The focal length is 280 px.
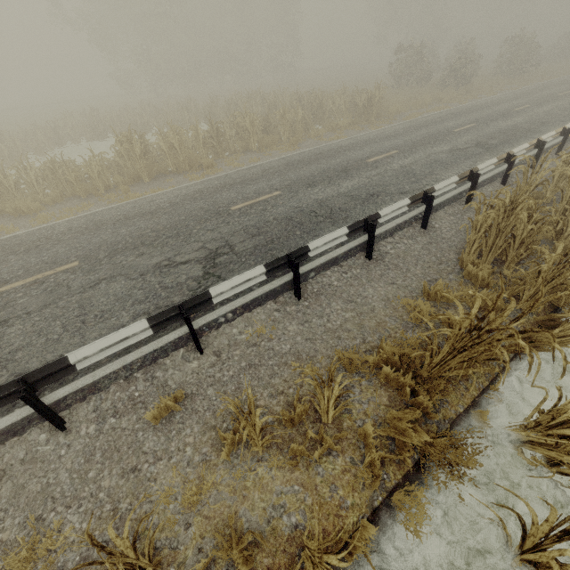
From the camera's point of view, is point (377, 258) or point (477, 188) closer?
point (377, 258)

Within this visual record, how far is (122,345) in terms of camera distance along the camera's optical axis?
13.4ft

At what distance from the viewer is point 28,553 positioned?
2.80 metres

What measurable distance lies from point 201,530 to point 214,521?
137 millimetres

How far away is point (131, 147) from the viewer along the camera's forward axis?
11.4 metres

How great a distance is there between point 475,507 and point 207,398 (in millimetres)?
3638

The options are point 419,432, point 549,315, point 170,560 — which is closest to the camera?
point 170,560

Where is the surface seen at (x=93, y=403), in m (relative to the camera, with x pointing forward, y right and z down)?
(4.13, -2.77, 1.71)

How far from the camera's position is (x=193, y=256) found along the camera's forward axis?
6.58m

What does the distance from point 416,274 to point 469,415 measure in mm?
2815

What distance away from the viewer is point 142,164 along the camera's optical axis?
37.6 feet

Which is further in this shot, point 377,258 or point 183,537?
point 377,258

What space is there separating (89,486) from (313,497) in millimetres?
2614

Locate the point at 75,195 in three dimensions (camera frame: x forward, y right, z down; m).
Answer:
(11.46, -8.43, -3.60)

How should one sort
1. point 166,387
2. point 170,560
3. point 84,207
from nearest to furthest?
point 170,560
point 166,387
point 84,207

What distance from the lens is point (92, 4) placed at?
1152 inches

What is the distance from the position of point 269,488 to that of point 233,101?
25506mm

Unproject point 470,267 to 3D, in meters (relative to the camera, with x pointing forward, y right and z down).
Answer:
(5.50, 3.59, -0.34)

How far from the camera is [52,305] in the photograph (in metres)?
5.60
